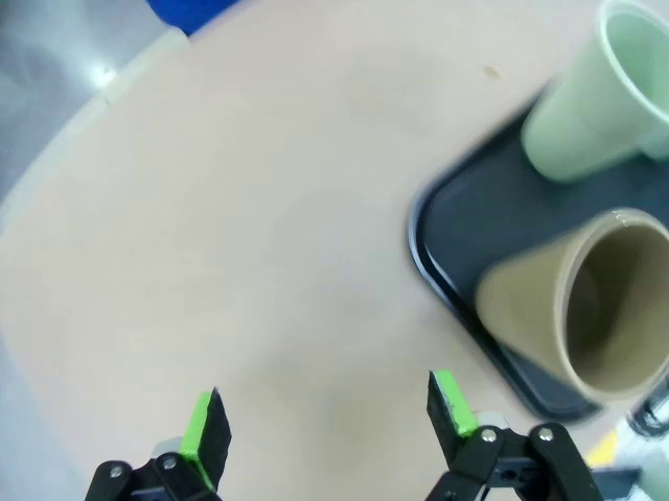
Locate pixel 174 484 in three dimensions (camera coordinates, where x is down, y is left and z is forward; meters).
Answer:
(0.065, 0.045, 0.086)

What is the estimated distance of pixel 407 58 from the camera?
31.2cm

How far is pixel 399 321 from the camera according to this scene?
0.969ft

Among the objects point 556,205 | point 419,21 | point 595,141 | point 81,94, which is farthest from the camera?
point 81,94

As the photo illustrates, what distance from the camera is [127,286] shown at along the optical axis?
0.32 meters

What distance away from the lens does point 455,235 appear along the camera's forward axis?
0.963 ft

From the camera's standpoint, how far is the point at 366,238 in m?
0.30

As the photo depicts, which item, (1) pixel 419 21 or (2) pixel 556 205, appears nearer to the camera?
(2) pixel 556 205

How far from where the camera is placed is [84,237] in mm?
328

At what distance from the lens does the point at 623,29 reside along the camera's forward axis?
153mm

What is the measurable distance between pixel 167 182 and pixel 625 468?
0.72 metres

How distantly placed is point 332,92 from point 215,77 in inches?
4.61

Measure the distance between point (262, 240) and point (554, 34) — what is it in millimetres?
363

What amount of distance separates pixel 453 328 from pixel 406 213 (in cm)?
10.0

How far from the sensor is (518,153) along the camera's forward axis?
29.2 centimetres

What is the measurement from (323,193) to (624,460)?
0.59 meters

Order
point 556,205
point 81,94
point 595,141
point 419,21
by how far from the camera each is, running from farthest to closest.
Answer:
point 81,94
point 419,21
point 556,205
point 595,141

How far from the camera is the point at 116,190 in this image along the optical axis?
32.8 cm

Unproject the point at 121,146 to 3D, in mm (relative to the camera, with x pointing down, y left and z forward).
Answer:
(-108, 212, 332)

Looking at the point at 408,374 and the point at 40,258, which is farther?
the point at 40,258

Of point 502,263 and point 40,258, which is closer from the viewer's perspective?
point 502,263

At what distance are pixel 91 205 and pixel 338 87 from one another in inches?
10.59

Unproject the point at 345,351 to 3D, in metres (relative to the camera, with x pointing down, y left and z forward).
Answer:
(0.078, -0.010, 0.298)
